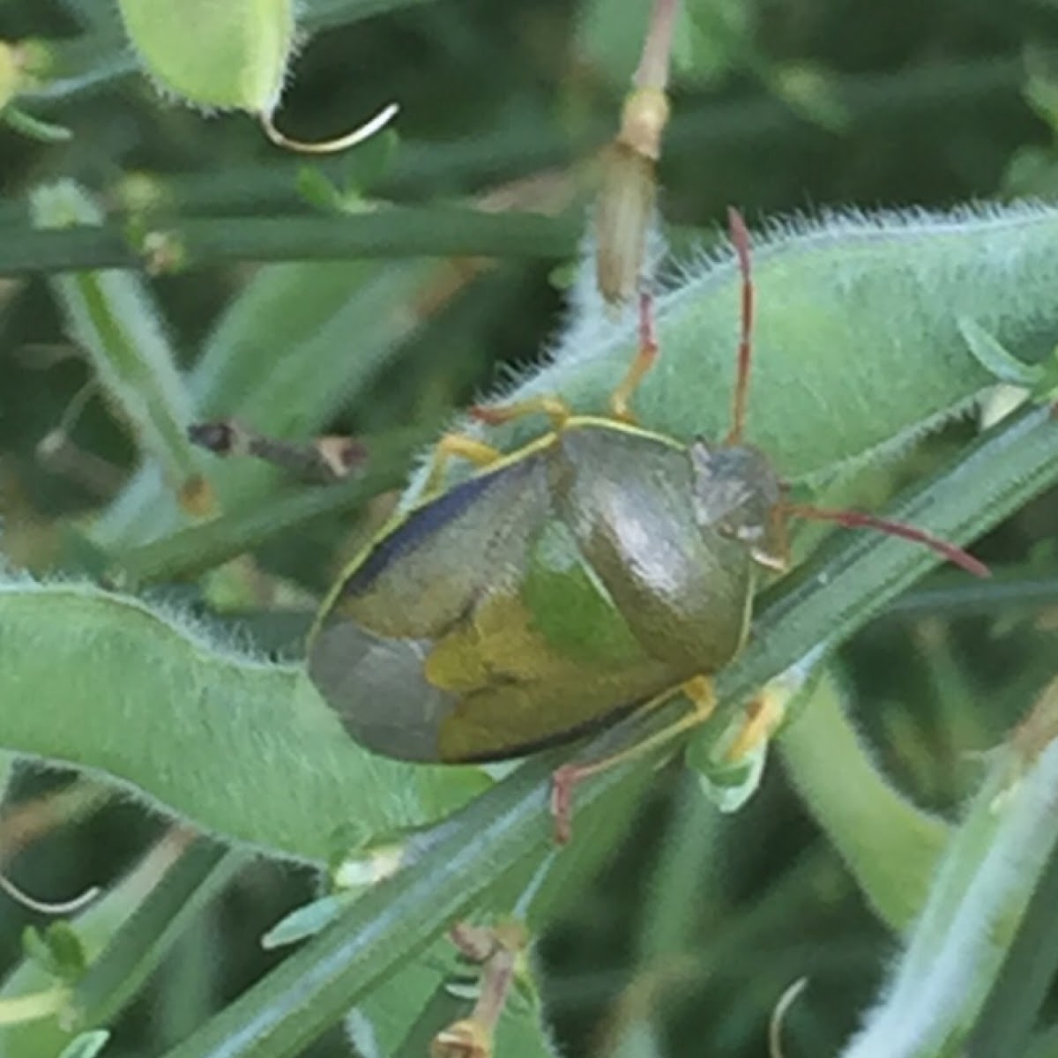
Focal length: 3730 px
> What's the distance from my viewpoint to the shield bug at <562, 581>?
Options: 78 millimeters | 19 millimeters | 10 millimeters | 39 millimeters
78 millimeters
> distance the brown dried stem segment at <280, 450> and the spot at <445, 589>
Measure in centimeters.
1.8 centimeters
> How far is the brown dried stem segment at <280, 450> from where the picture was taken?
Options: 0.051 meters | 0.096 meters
0.096 meters
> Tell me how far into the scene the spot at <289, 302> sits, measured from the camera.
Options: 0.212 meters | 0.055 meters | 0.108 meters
0.108 meters
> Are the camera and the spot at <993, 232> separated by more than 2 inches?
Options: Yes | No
Yes
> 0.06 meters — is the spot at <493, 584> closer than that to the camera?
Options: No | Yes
No
